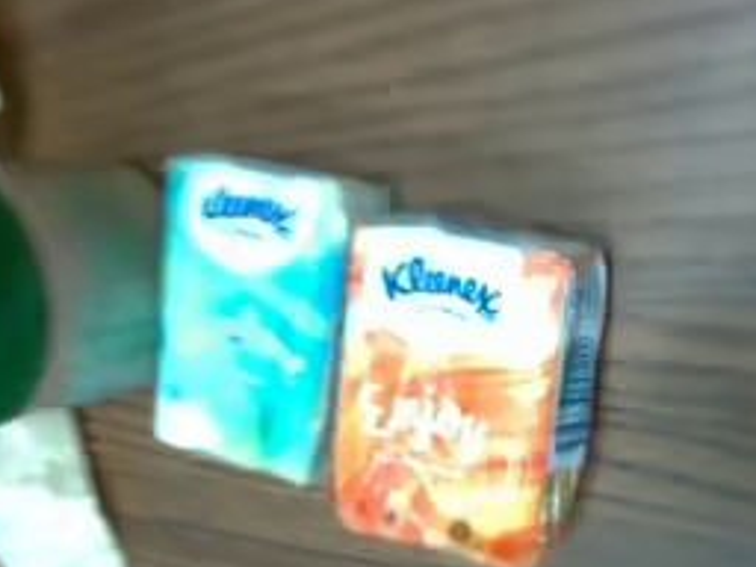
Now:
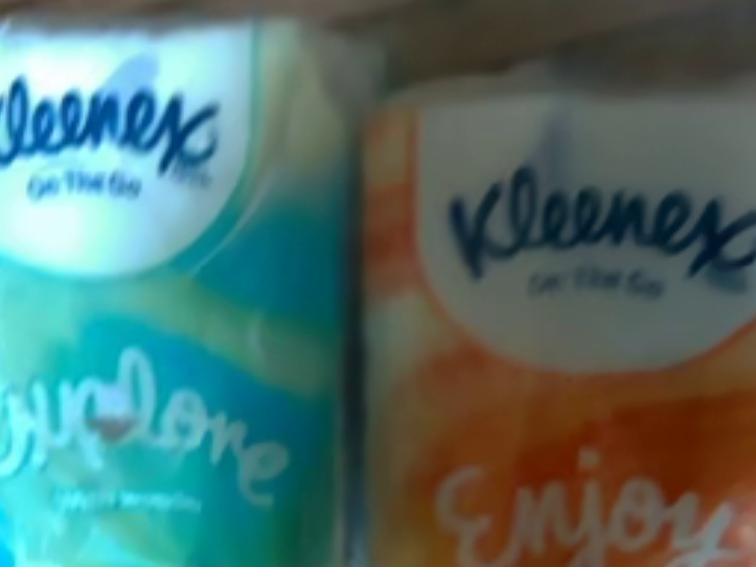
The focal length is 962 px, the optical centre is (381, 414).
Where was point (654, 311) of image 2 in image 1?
[461, 327]
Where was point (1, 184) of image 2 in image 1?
[209, 226]
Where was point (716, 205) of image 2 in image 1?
[485, 285]
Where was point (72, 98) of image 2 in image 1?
[241, 197]
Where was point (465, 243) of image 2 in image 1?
[387, 284]
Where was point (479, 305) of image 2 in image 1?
[391, 312]
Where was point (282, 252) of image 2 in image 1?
[315, 276]
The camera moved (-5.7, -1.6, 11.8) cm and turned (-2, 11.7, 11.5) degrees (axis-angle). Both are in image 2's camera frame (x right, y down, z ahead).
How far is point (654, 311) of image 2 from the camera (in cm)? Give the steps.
Match in image 1: (461, 327)
Lens distortion: small
With the camera's turn undone = (461, 327) rotated by (2, -11.7, -11.5) degrees = (242, 298)
Shift in x = 242 - 654 = -412 px
Pixels from centre = 242 - 381 = -139 px
Depth = (focal length · move right - pixels from centre · move ahead) / shift = (962 · (-5.7) - (-139) · 11.8) / (-412) = (-5483.4 - (-1640.2)) / (-412) = -3843.2 / (-412) = 9.3 cm
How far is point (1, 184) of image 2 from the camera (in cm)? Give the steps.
Match in image 1: (209, 226)
Lens distortion: small
With the camera's turn undone = (209, 226) rotated by (2, -11.7, -11.5) degrees = (-46, 239)
Shift in y = 239 - 184 = 55 px
Pixels from centre = 239 - 414 = -175 px
Depth = (focal length · move down - pixels from centre · move ahead) / shift = (962 · (-1.6) - (-175) · 11.8) / 55 = (-1539.2 - (-2065)) / 55 = 525.8 / 55 = 9.6 cm
